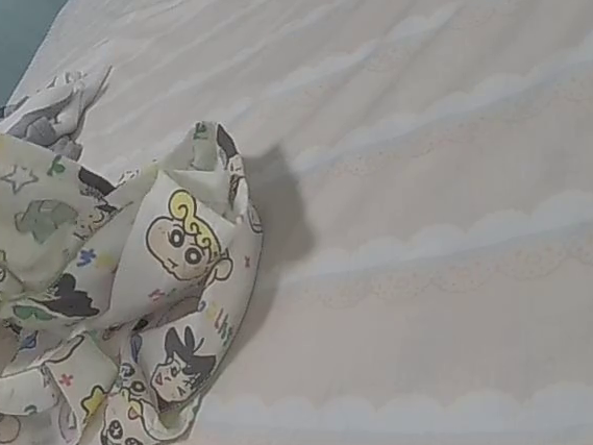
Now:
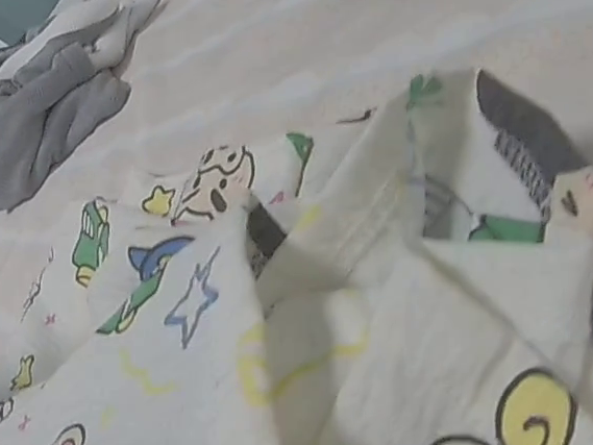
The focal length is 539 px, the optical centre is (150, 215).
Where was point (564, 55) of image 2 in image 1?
[274, 114]
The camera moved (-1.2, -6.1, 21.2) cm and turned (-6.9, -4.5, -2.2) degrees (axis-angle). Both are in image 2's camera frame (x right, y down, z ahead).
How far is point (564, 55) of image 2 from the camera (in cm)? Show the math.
In image 1: (274, 114)
Lens distortion: too large to triangulate
Depth ≈ 14.2 cm
